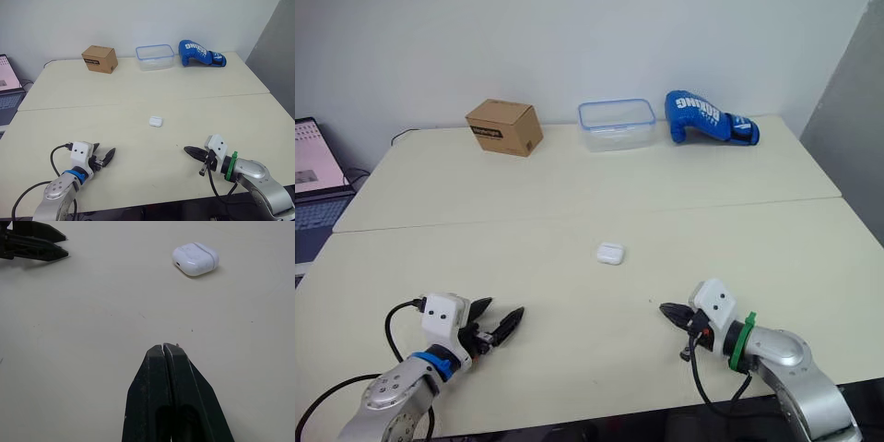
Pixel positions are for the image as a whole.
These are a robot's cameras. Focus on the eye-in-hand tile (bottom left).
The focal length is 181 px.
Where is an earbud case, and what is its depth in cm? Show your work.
Location: (195, 259)
Endpoints: (175, 265), (215, 251)
Size in pixels = sqrt((215 - 175)^2 + (265 - 251)^2) = 42 px
Actual size ≈ 5.0 cm
Distance = focal length * actual size / size in pixels = 181 * 5.0 / 42 = 21.5 cm
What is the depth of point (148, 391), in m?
0.06
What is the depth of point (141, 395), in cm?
6.2
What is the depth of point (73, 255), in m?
0.28
